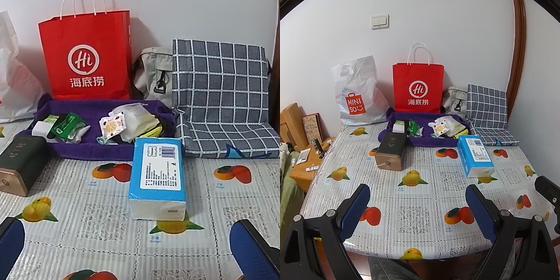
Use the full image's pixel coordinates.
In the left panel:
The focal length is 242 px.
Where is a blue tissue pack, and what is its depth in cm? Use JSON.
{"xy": [157, 176], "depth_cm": 39.4}
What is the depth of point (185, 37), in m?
0.67
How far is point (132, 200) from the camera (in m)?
0.36
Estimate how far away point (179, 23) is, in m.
0.64
